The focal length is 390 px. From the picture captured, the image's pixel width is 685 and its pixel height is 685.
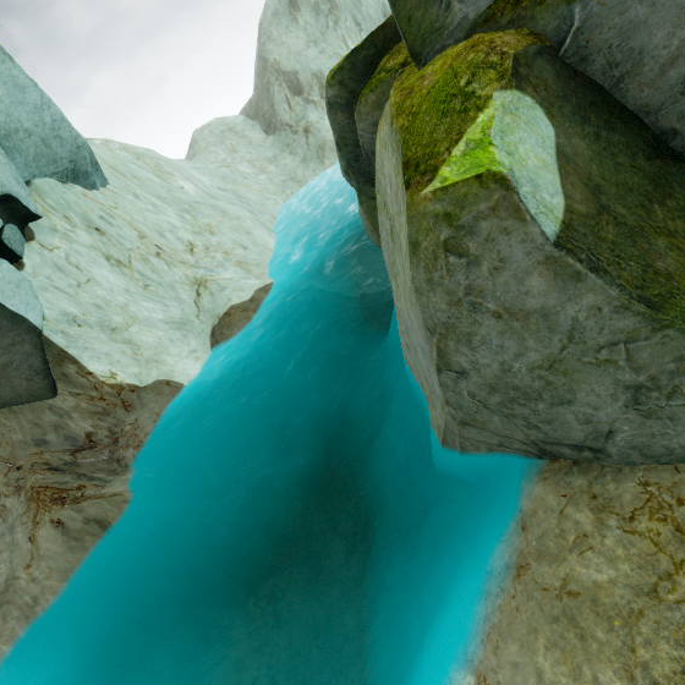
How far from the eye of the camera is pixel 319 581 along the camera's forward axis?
1298 cm

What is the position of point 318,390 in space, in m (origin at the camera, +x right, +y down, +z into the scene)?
(-0.96, 2.04, 16.40)

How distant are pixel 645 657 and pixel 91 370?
17.7 m

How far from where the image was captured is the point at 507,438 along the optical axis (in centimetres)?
672

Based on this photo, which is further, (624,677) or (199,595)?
(199,595)

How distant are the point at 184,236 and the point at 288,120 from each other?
793 inches

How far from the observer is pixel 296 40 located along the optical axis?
3563 cm

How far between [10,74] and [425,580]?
23048mm

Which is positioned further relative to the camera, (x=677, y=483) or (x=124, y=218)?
(x=124, y=218)

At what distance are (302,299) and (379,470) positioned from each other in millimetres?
10776

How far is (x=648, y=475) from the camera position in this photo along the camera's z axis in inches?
217

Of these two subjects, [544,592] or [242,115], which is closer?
[544,592]

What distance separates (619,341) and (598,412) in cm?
111

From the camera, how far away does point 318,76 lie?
34.8 meters

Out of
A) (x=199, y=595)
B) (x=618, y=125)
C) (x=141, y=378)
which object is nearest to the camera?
(x=618, y=125)

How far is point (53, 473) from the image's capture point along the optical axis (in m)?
12.7

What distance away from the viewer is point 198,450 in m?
14.9

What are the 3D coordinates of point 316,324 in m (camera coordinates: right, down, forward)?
(-1.28, -0.87, 19.79)

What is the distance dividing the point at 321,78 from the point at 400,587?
3850 cm

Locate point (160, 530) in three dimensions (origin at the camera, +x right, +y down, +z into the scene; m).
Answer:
(-5.86, 6.11, 12.87)

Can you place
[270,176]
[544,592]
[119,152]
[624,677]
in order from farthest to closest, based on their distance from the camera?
[270,176] → [119,152] → [544,592] → [624,677]

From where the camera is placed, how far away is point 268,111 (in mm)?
36167

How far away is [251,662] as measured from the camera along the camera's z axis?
38.8ft
